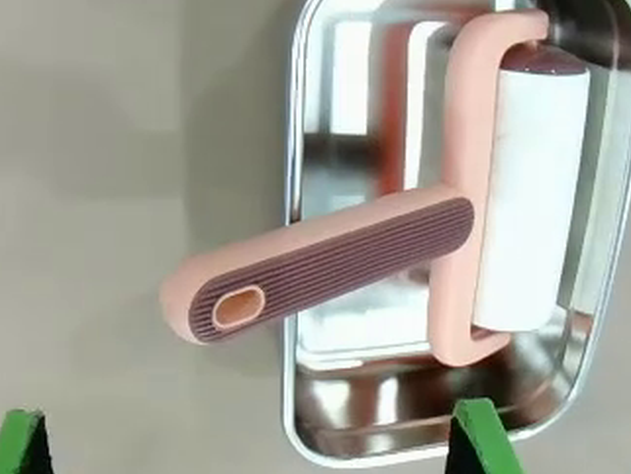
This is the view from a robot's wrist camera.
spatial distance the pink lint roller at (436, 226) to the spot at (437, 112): 6 cm
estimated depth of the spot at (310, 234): 20 cm
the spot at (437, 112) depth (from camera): 27 cm
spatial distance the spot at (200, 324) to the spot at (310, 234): 4 cm
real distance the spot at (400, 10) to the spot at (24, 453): 20 cm
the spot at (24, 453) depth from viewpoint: 12 cm
